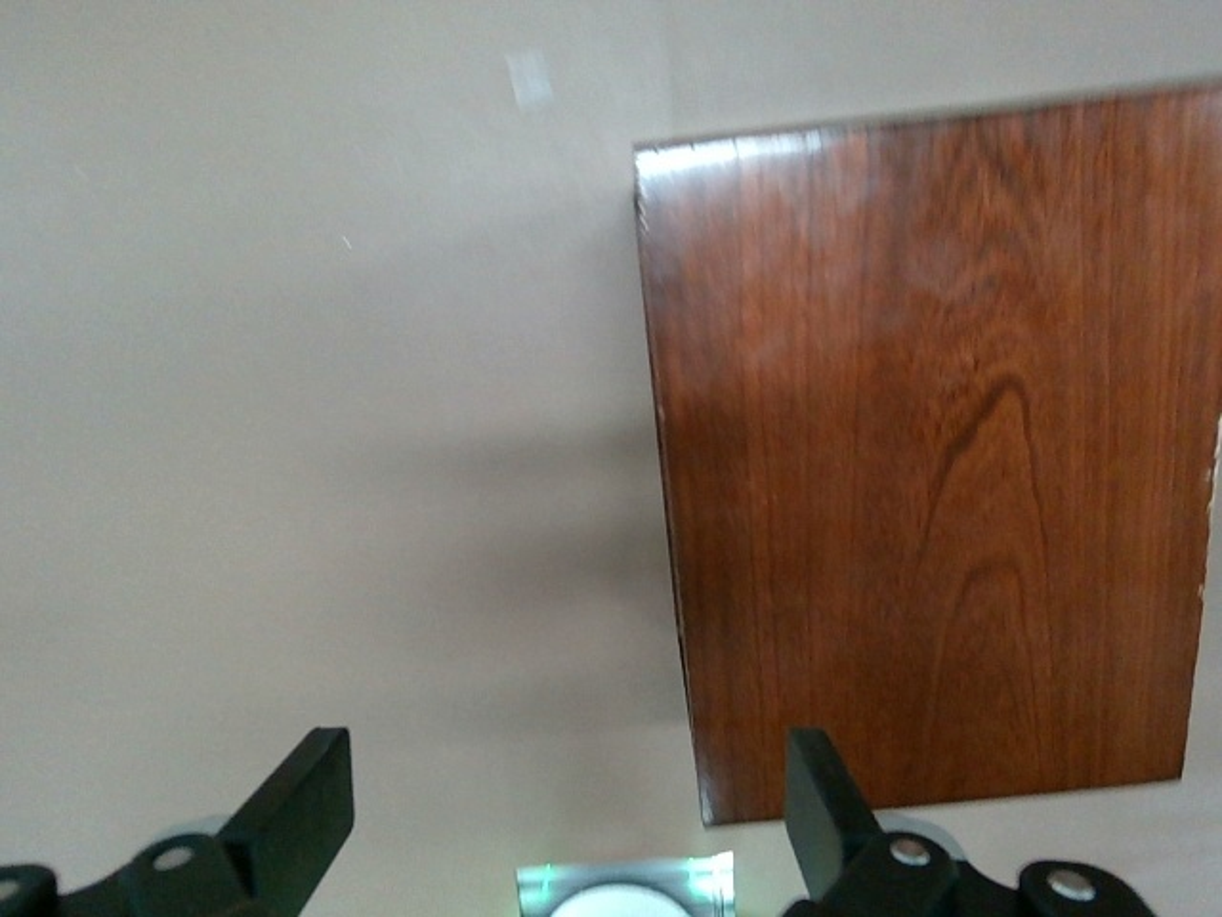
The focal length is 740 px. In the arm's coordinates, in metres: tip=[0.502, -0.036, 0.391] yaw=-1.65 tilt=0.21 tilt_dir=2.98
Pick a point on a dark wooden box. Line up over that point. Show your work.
Dark wooden box: at (934, 459)
Spot straight below the gripper: (611, 396)
Error right in the image ≈ 0.155 m
Error up in the image ≈ 0.008 m, after correcting for the viewing angle (in raw pixels, the point is below the landing spot)
Image right, in the arm's axes = (cos(yaw), sin(yaw)) = (cos(-1.65), sin(-1.65)) = (-0.079, -0.997)
Image up, in the arm's axes = (-sin(yaw), cos(yaw)) = (0.997, -0.079)
Move = error right · image right + error up · image up = 0.155 · (-0.079, -0.997) + 0.008 · (0.997, -0.079) = (-0.004, -0.155) m
Goal = tip + move = (0.502, -0.036) + (-0.004, -0.155) = (0.498, -0.191) m
Distance to move = √((-0.004)² + (-0.155)²) = 0.155 m
Lined up already (within 0.02 m)? 0.155 ≥ 0.02, so no
